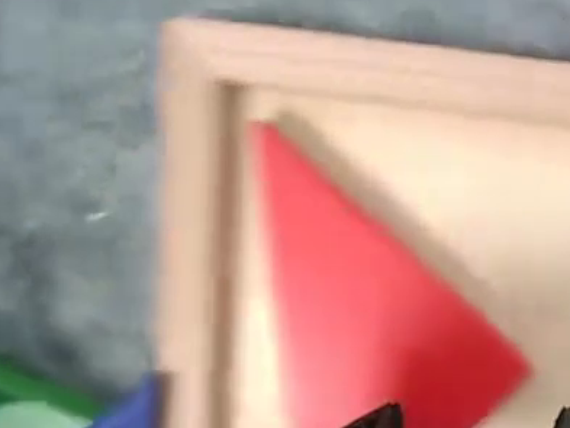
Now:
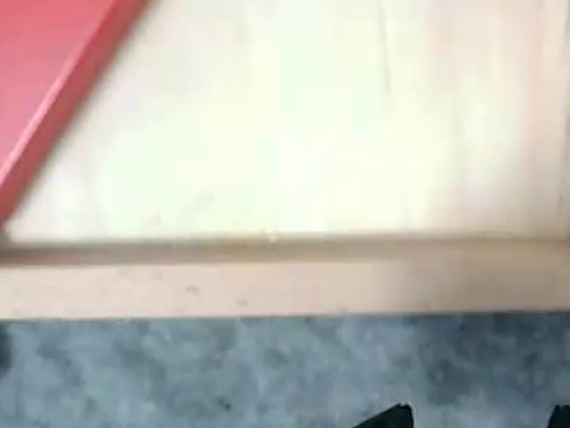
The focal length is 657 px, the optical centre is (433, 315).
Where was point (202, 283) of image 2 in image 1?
out of view
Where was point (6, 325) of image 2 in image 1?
out of view
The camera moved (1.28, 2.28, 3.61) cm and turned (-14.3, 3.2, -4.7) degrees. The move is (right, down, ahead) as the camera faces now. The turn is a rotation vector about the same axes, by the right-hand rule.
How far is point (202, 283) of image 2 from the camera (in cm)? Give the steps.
Match in image 1: out of view, so can't triangulate
Estimated depth ≈ 12.3 cm
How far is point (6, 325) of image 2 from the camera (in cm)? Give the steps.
Match in image 1: out of view, so can't triangulate
Estimated depth ≈ 13.1 cm
